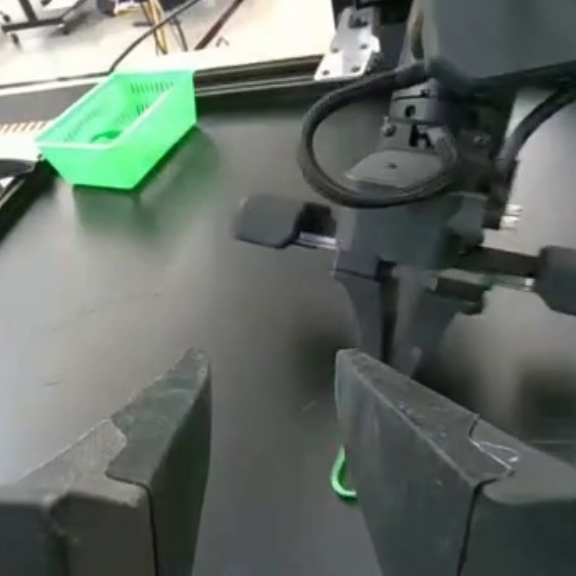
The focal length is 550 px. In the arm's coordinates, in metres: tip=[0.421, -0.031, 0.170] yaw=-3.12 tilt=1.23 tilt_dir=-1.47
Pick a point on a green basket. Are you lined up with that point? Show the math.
Green basket: at (110, 163)
Going straight down, the gripper lands: below the image
Offset right in the image ≈ -0.148 m
Offset up in the image ≈ 0.381 m
Image right, in the arm's axes = (cos(yaw), sin(yaw)) = (cos(-3.12), sin(-3.12)) = (-1.000, -0.022)
Image up, in the arm's axes = (-sin(yaw), cos(yaw)) = (0.022, -1.000)
Move = offset right * image right + offset up * image up = -0.148 * (-1.000, -0.022) + 0.381 * (0.022, -1.000) = (0.156, -0.378) m
New position = tip + move = (0.421, -0.031) + (0.156, -0.378) = (0.577, -0.409) m
Length of the move = sqrt(0.156^2 + (-0.378)^2) = 0.409 m
Lined up (within 0.02 m)? 0.409 >= 0.02, so no
